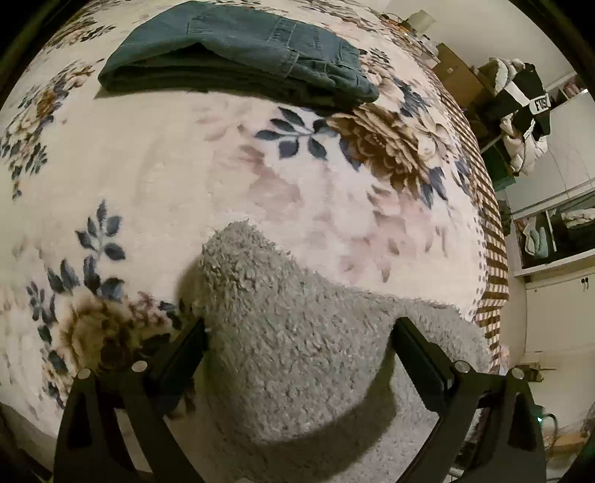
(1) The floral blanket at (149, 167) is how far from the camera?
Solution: 15.3 cm
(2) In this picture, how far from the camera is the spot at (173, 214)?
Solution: 15.7 cm
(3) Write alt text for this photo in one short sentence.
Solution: A two-fingered gripper holds a fluffy grey cloth over a bed with a floral blanket and some folded clothing.
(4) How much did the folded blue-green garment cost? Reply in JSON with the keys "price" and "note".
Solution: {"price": null, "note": "The price can't be told from the photo."}
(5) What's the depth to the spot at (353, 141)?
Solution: 23.2 cm
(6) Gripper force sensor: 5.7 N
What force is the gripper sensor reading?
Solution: The gripper force sensor reads 5.7 N.
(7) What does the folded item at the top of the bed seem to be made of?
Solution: Woven fabric, perhaps denim
